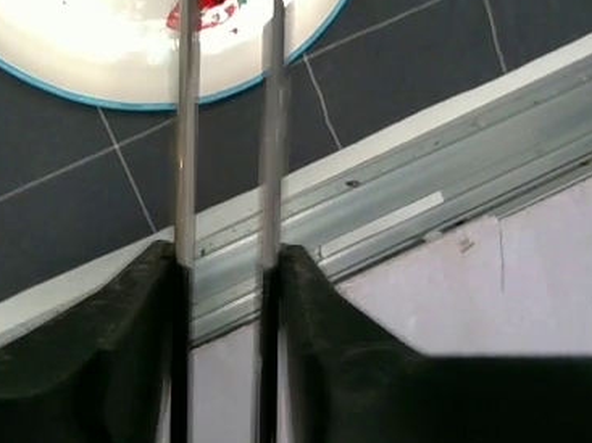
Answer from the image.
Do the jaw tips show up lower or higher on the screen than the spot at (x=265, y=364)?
higher
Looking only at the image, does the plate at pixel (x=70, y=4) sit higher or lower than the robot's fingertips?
higher
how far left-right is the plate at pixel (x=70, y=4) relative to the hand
left 2.8 inches
